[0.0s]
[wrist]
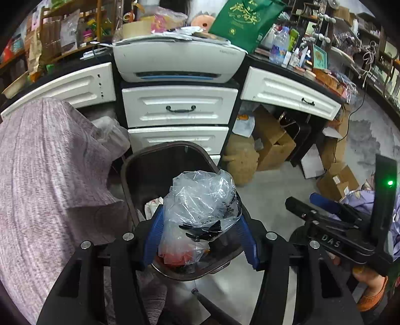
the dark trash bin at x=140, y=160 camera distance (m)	0.350
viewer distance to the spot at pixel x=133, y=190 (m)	0.361
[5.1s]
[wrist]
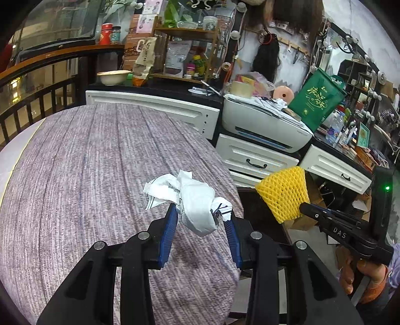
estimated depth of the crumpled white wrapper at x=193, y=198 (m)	0.112
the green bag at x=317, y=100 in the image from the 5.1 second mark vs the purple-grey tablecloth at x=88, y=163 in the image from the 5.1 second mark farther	green bag
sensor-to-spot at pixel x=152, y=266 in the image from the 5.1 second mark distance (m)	0.061
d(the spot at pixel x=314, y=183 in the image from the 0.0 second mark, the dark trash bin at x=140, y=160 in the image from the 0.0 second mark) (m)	1.396
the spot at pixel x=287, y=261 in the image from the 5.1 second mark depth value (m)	0.060
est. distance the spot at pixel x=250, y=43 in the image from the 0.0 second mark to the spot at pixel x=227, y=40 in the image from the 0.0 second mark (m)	0.092
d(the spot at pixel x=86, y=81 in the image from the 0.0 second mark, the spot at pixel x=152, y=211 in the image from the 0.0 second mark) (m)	0.498
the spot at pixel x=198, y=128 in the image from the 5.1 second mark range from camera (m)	0.658
